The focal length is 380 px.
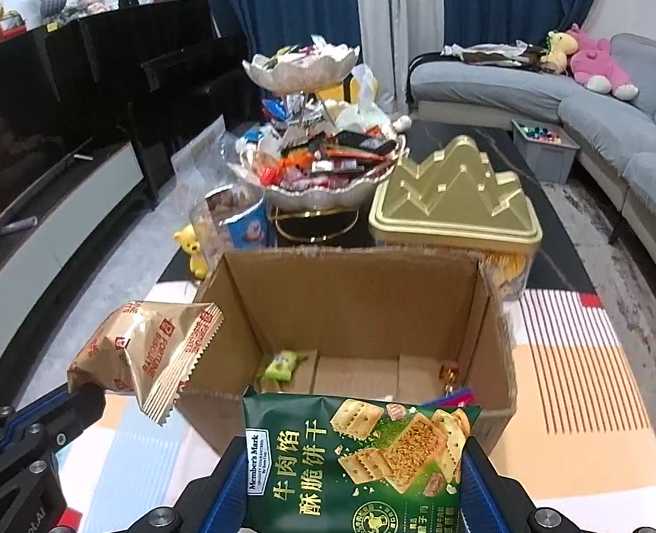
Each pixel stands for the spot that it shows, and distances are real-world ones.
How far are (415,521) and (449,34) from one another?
108.75 inches

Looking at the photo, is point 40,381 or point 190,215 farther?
point 40,381

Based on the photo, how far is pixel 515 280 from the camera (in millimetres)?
434

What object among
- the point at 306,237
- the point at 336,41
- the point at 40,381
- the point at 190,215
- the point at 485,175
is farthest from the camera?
the point at 336,41

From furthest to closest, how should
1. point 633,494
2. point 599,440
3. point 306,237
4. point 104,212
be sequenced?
point 104,212, point 306,237, point 599,440, point 633,494

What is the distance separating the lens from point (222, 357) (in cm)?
32.9

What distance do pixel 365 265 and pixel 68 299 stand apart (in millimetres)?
1446

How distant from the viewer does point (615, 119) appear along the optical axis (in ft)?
3.790

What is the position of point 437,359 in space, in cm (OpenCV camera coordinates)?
(11.6, 9.7, 38.0)

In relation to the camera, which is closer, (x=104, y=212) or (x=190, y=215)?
(x=190, y=215)

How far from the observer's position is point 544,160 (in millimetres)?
1468

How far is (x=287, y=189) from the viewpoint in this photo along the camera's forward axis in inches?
21.87

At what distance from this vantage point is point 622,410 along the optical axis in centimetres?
30.5

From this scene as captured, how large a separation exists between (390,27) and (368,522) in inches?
105.55

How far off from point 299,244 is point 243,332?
25.7 cm

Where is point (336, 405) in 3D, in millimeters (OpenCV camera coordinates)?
(2, 41, 107)

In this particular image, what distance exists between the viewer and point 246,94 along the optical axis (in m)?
2.389

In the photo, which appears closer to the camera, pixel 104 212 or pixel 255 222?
pixel 255 222

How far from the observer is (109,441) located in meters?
0.360

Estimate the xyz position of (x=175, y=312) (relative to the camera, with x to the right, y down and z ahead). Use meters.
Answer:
(-0.068, 0.018, 0.157)

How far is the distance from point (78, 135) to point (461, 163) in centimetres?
185.9

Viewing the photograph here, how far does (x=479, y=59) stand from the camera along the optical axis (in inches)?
67.36

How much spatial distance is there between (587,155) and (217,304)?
1635 mm
